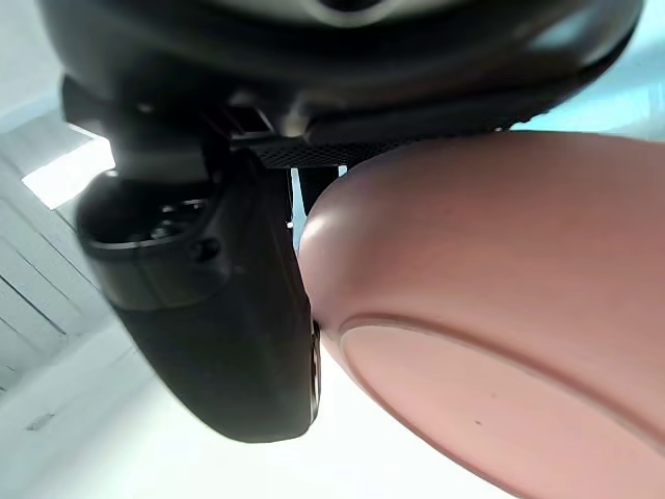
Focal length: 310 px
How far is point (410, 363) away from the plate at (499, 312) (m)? Around 0.037 metres.
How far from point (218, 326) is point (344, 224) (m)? Around 0.040 metres.
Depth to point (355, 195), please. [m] Around 0.081 metres.
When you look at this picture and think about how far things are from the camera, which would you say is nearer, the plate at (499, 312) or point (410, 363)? The plate at (499, 312).
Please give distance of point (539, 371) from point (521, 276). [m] Around 0.019 metres.
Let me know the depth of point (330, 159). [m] Around 0.076 metres.
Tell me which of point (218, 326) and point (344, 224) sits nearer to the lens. Point (218, 326).
